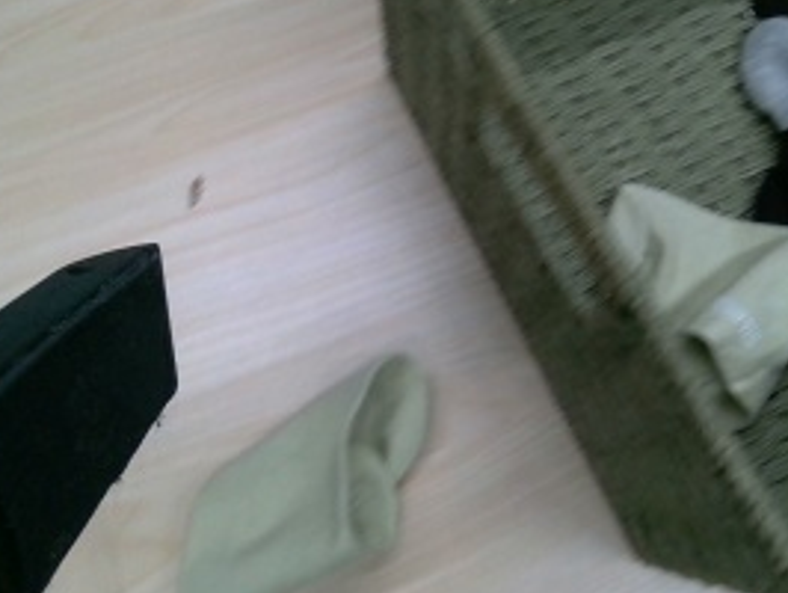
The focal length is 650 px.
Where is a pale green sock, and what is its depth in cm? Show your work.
Pixel: (309, 496)
Endpoints: (175, 591), (429, 422)
Span in pixels = sqrt((429 - 175)^2 + (591 - 422)^2) = 305 px
Real span: about 11.6 cm
Depth = focal length * real span / span in pixels = 650 * 11.6 / 305 = 24.7 cm
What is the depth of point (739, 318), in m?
0.25
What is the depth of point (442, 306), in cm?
28.7
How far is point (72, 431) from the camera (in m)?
0.07
